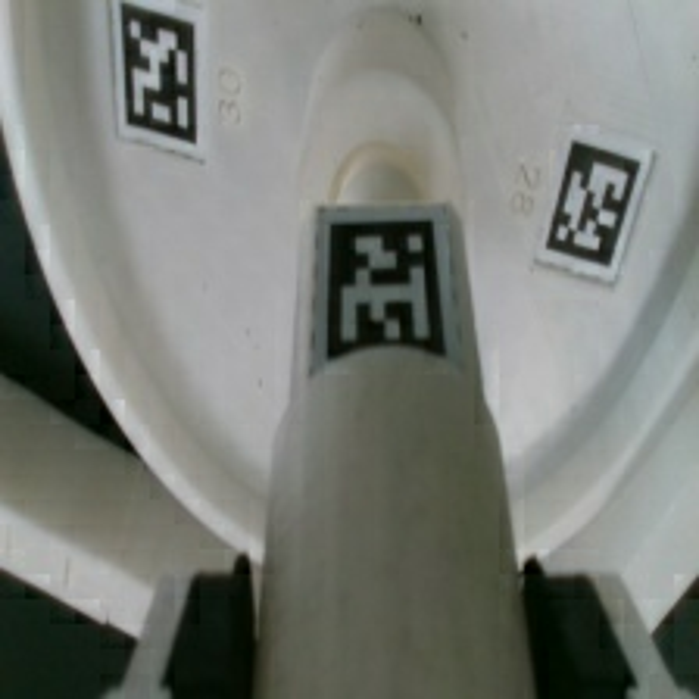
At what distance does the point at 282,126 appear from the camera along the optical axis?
0.142 m

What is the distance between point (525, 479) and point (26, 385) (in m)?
0.186

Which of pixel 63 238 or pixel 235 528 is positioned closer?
pixel 63 238

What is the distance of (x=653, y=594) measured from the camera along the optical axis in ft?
0.537

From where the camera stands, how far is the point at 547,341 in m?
0.162

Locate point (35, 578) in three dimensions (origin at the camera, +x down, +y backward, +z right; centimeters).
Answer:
(4.7, -17.5, -11.3)

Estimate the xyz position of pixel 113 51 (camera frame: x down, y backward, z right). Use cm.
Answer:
(-4.6, -13.8, -6.7)

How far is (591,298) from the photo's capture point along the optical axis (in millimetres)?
156

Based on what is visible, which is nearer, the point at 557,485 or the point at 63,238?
the point at 63,238

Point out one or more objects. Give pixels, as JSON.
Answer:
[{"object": "post", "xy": [376, 500]}]

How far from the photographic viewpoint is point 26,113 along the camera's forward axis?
138 mm

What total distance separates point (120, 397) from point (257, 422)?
0.046 metres

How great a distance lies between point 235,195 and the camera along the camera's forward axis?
0.494ft

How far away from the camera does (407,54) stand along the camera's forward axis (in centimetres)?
12.6

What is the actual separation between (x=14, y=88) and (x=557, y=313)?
16.4 cm

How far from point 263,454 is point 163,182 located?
66mm

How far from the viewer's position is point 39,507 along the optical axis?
16.7cm

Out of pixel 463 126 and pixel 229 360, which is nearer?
pixel 463 126
